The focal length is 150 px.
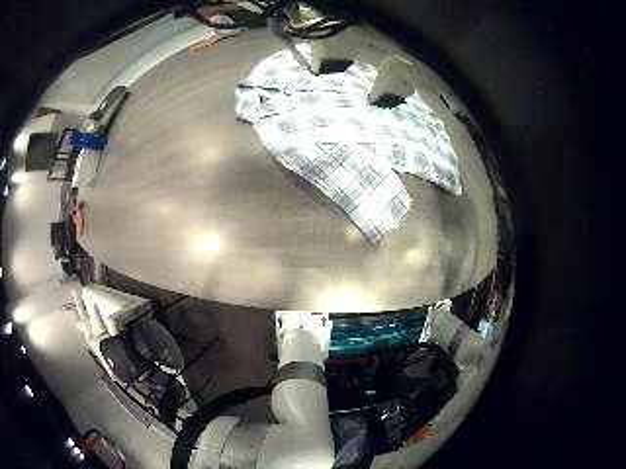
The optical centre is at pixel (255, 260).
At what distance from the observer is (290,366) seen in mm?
219

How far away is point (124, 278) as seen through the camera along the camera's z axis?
5.109 feet

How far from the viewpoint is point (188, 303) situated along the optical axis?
1275 mm

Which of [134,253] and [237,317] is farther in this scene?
[237,317]

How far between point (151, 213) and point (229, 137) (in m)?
0.25

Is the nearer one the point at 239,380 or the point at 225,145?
the point at 225,145

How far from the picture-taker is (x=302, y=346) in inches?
10.35

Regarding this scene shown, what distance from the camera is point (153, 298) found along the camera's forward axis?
1407 millimetres

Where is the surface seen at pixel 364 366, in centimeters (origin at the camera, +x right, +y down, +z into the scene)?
(32.1, 31.2, 29.8)

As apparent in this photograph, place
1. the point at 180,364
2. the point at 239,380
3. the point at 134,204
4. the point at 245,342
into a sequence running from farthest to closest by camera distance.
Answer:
the point at 239,380
the point at 245,342
the point at 180,364
the point at 134,204

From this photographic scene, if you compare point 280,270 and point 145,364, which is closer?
point 280,270

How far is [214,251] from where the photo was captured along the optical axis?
273 mm

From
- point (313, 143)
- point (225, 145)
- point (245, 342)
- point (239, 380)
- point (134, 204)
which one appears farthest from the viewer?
point (239, 380)

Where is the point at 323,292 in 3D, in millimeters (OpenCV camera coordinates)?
(118, 55, 233)

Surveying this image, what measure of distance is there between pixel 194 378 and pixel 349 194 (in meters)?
2.36

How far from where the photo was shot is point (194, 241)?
28.1 centimetres

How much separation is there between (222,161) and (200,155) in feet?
0.19

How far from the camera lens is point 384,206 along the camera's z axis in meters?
0.17

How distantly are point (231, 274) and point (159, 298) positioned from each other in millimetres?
1523

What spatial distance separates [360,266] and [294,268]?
0.372ft

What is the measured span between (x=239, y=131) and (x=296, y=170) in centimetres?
14.4

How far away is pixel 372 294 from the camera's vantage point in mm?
209

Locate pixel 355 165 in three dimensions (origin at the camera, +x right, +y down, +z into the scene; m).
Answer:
(0.154, -0.146, 0.171)
